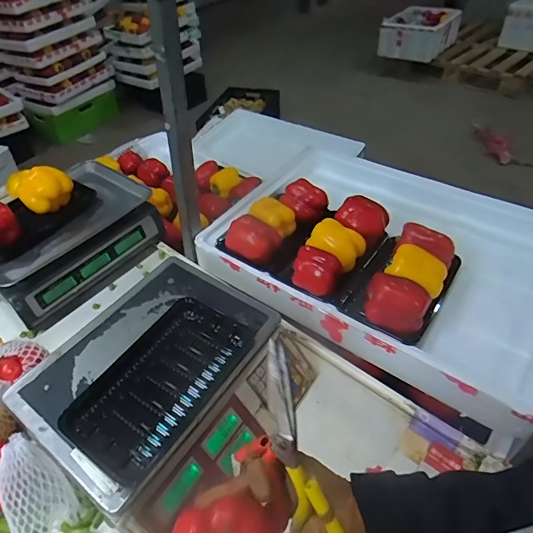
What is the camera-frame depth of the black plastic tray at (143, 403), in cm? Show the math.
Opposite edges: (220, 312), (91, 461)
Real size across the view ≈ 26.3 cm
Apparent size = √((220 − 91)² + (461 − 312)²) = 197 px
Focal length ≈ 420 px
Distance = focal length × real size ÷ apparent size = 420 × 26.3 ÷ 197 = 56.1 cm
